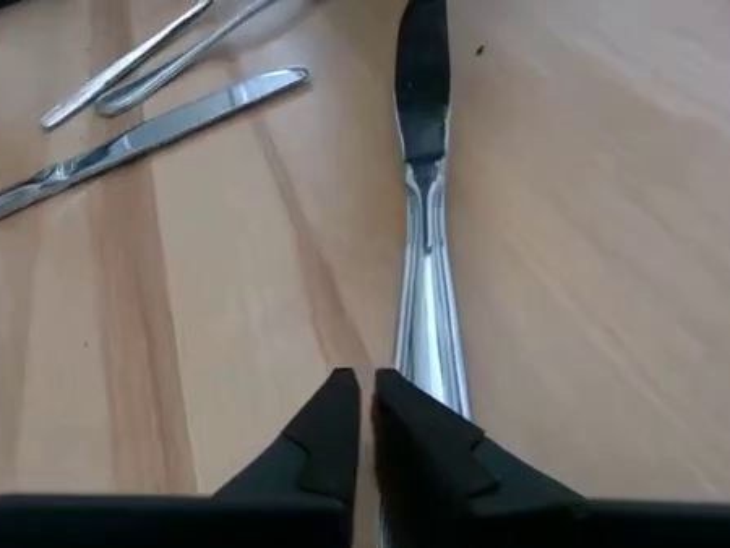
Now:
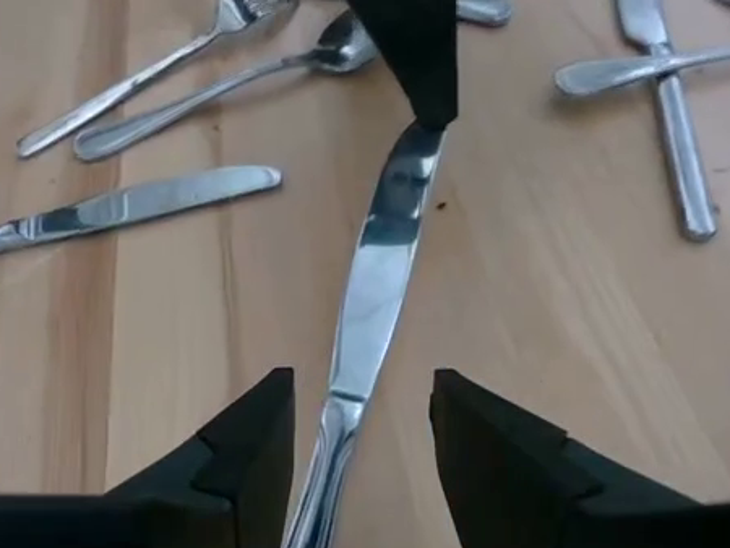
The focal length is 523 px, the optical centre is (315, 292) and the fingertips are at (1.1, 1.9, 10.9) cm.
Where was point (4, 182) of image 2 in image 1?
[32, 151]
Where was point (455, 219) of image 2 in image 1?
[497, 59]
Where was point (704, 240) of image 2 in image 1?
out of view
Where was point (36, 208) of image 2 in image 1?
[66, 160]
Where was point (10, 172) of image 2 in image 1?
[37, 143]
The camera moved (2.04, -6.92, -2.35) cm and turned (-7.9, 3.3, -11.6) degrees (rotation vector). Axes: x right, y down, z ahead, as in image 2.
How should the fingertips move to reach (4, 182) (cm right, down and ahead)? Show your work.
In image 1: (32, 151)
Lens distortion: small
Corrected for the turn = (32, 151) rotated by (7.9, -3.3, 11.6) degrees = (19, 1)
Shift in y = 1 - 182 = -181 px
Pixels from centre = 1 - 292 = -291 px
Depth = (focal length * move down - pixels from centre * move ahead) / shift = (523 * (-6.92) - (-291) * (-2.35)) / (-181) = (-3619.16 - 683.85) / (-181) = -4303.01 / (-181) = 23.8 cm
Right of the camera ≈ -14.3 cm
Down from the camera ≈ -5.1 cm
From the fingertips = (right, down, depth) - fingertips = (-14.3, -5.1, 23.8) - (1.1, 1.9, 10.9) = (-15.4, -7.0, 12.9) cm
If I closed now, would that point be between the fingertips? no
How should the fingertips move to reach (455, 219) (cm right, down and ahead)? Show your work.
In image 1: (497, 59)
Lens distortion: small
Corrected for the turn = (497, 59) rotated by (7.9, -3.3, 11.6) degrees = (528, 15)
Shift in y = 15 - 219 = -204 px
Pixels from centre = 15 - 292 = -277 px
Depth = (focal length * move down - pixels from centre * move ahead) / shift = (523 * (-6.92) - (-277) * (-2.35)) / (-204) = (-3619.16 - 650.95) / (-204) = -4270.11 / (-204) = 20.9 cm
Right of the camera = (x - centre x) * depth / focal length = (455 - 315) * 20.9 / 523 = 5.6 cm
Down from the camera = (y - centre y) * depth / focal length = (219 - 292) * 20.9 / 523 = -2.9 cm
From the fingertips = (right, down, depth) - fingertips = (5.6, -2.9, 20.9) - (1.1, 1.9, 10.9) = (4.5, -4.8, 10.0) cm
If I closed now, would that point be between the fingertips? no
